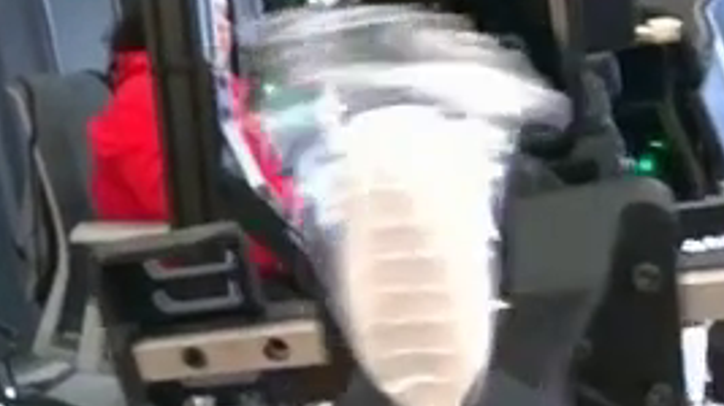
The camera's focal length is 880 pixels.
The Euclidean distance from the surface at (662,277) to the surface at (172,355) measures 0.110 m.
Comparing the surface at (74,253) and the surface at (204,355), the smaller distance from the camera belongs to the surface at (204,355).
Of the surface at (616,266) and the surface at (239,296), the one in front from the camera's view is the surface at (616,266).
